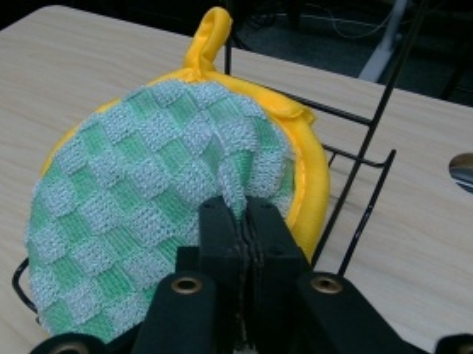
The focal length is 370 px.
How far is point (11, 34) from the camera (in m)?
0.465
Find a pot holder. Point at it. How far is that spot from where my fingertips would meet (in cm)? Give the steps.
Where the fingertips would meet: pixel (231, 225), depth ≈ 11.2 cm
Pot holder: pixel (203, 137), depth ≈ 12.4 cm
Ahead = object depth - fingertip depth = 12.4 - 11.2 = 1.2 cm
Right of the fingertips ≈ -0.8 cm
Down from the fingertips ≈ -2.9 cm
Distance = sqrt(ahead^2 + right^2 + down^2) = sqrt(1.2^2 + (-0.8)^2 + (-2.9)^2) = 3.2 cm
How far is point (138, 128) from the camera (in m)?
0.139
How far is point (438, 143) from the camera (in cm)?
30.6
